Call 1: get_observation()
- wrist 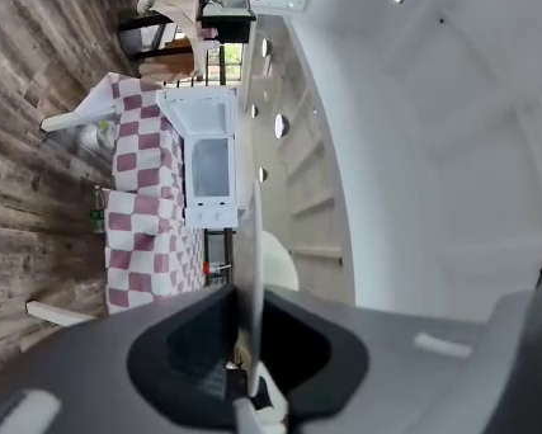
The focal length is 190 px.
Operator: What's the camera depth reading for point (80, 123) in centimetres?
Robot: Around 56.8 centimeters.
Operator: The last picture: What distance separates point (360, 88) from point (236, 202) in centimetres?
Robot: It comes to 272.8 centimeters.
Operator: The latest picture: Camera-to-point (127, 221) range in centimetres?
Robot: Point (127, 221) sits about 53.1 centimeters away.
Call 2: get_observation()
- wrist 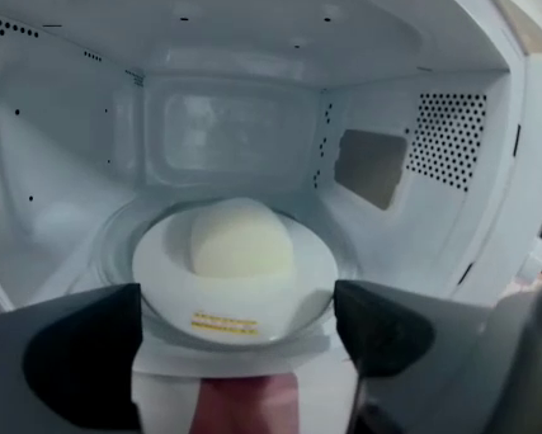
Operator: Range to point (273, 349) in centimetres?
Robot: Its depth is about 11.4 centimeters.
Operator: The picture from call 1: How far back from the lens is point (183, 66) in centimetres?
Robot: Roughly 152.3 centimeters.
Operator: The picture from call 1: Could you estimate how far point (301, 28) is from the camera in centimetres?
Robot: Somewhere near 234.2 centimeters.
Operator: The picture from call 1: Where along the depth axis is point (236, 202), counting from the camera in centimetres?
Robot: It's 90.4 centimeters away.
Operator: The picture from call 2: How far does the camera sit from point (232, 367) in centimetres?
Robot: 10.4 centimeters or so.
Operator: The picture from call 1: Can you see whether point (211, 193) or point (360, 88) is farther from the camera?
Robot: Point (360, 88), I'd say.
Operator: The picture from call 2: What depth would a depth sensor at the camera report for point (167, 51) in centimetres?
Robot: Somewhere near 14.1 centimeters.
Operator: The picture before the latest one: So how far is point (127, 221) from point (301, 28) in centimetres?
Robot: Approximately 379.4 centimeters.
